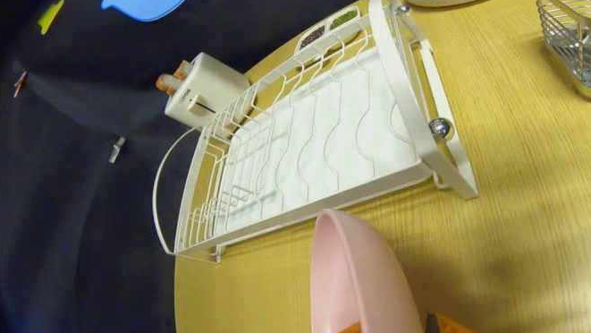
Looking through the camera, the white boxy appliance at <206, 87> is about 53.2 centimeters away.
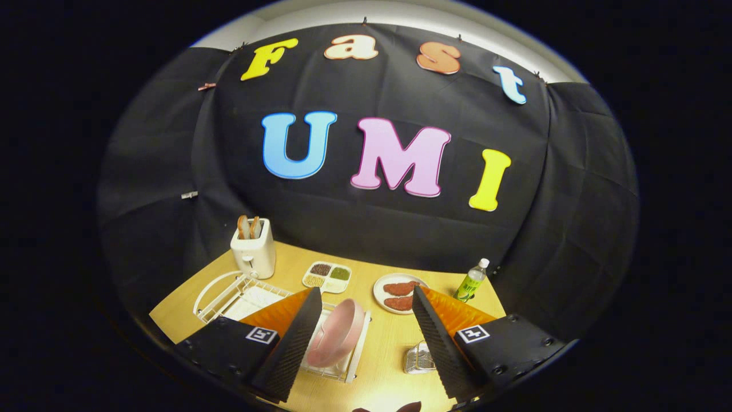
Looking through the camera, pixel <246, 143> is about 66.3 centimeters away.
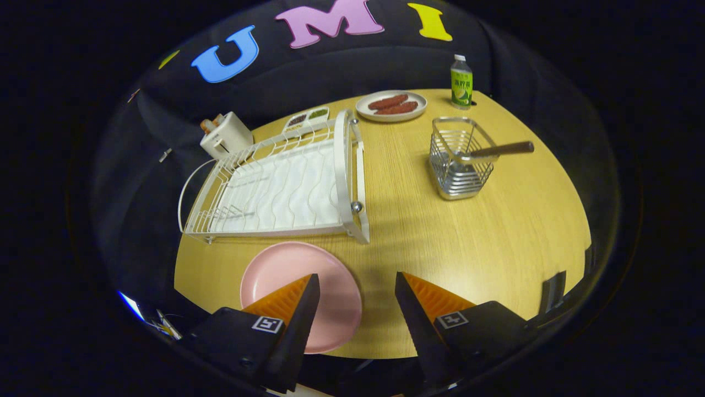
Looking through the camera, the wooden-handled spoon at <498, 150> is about 14.8 centimeters away.
